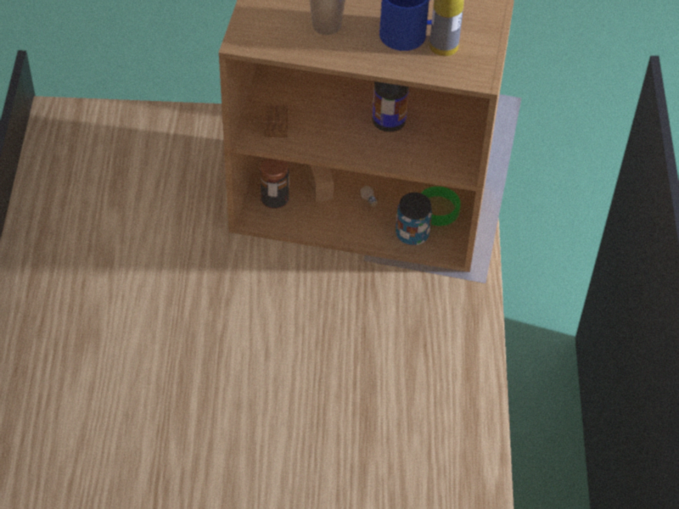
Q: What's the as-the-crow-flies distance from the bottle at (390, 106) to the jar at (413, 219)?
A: About 0.9 feet
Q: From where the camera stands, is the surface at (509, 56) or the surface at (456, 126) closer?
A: The surface at (456, 126)
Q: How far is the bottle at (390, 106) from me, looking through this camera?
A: About 9.3 feet
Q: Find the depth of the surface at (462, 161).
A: About 9.4 feet
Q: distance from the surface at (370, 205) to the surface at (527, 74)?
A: About 5.7 feet
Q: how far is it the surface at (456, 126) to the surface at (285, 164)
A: About 1.3 feet
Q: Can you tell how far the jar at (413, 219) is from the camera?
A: About 9.8 feet
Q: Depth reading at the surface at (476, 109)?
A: About 9.7 feet
